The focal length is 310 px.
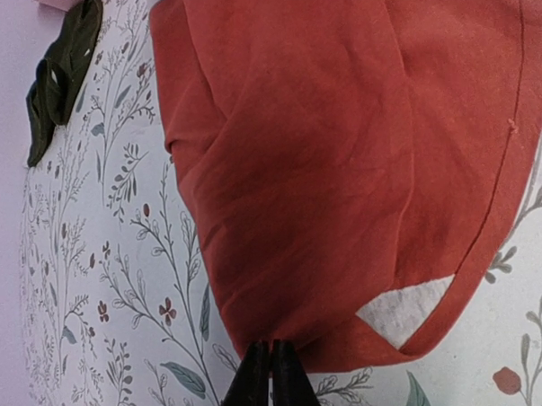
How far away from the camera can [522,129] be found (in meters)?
0.070

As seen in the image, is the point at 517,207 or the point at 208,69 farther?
the point at 208,69

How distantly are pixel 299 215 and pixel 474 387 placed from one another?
8.4 centimetres

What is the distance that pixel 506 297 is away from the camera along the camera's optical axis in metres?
0.069

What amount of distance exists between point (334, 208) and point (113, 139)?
0.567 ft

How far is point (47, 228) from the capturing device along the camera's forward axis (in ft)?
0.902

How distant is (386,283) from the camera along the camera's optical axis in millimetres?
89

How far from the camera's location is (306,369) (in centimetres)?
10.0

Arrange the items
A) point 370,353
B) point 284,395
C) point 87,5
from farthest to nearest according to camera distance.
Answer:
point 87,5, point 370,353, point 284,395

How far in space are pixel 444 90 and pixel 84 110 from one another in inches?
11.29

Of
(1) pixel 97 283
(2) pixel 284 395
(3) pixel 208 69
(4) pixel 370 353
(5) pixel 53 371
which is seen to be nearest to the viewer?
(2) pixel 284 395

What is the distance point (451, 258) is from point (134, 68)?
227mm

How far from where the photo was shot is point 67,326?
0.227 metres

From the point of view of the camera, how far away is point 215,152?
12.0 cm

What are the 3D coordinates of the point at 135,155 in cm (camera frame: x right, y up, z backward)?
(-8.5, 2.9, -17.8)

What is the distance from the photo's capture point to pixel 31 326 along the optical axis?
0.312 meters

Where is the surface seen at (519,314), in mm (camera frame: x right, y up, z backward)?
(74, -34, -66)

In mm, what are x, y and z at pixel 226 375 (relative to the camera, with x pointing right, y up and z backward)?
(-20, -77, -122)

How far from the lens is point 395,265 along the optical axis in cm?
8.8

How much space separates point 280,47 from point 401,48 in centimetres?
4.9

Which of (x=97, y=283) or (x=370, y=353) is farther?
(x=97, y=283)

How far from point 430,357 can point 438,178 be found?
0.057m

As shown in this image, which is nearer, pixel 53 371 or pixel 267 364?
pixel 267 364
